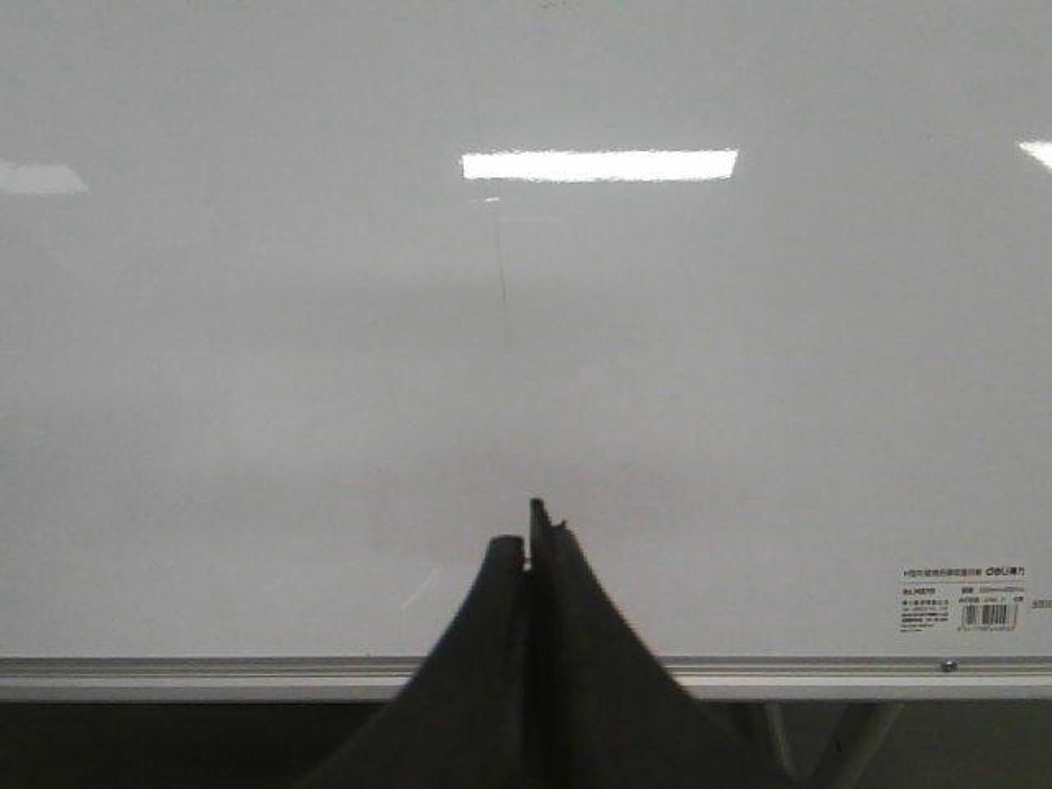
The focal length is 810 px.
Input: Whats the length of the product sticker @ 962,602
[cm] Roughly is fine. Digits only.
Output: 5
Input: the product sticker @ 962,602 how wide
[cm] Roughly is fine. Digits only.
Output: 3
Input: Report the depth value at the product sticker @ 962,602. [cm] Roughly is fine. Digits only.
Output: 31
